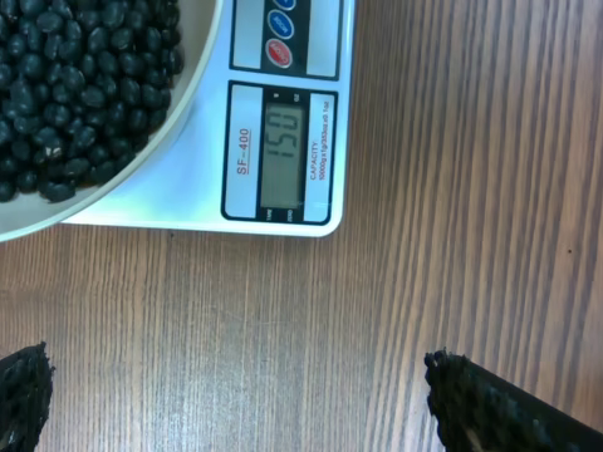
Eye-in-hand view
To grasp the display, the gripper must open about 0.019m.
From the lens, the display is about 0.202m away.
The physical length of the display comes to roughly 0.051m.
